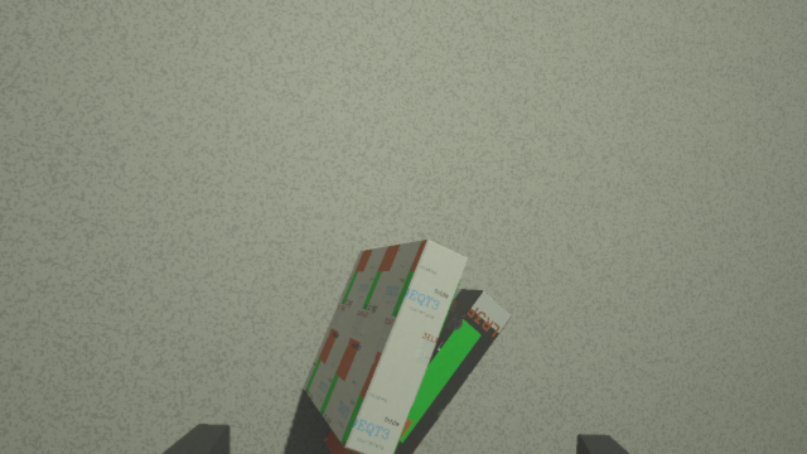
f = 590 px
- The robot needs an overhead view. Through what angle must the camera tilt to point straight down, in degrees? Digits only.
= 18
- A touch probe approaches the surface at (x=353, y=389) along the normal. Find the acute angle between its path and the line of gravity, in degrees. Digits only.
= 90
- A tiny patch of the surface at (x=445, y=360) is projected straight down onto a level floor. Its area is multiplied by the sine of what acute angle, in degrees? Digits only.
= 90
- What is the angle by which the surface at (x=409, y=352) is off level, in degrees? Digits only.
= 0
